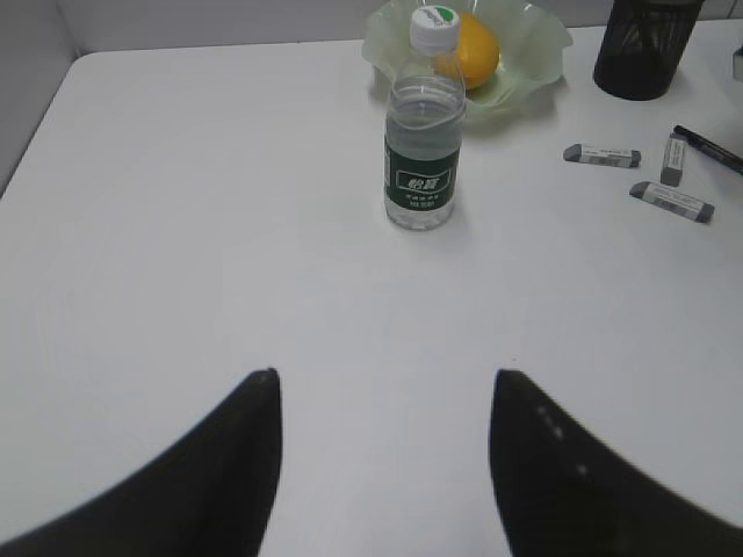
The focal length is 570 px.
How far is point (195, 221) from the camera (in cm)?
49.3
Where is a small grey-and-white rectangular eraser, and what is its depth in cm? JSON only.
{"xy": [576, 153], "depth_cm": 52.9}
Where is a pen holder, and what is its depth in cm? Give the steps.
Pixel: (646, 37)
Edges: (605, 31), (680, 54)
Apparent size = √((680 − 605)² + (54 − 31)²) = 78 px
True size ≈ 7.5 cm
Distance = focal length × true size / apparent size = 570 × 7.5 / 78 = 54.8 cm
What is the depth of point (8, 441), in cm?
36.2
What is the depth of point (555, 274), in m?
0.445
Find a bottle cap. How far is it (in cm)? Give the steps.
Pixel: (434, 23)
Edges: (410, 30), (459, 30)
Apparent size = 459 − 410 = 49 px
True size ≈ 3.1 cm
Distance = focal length × true size / apparent size = 570 × 3.1 / 49 = 36.1 cm
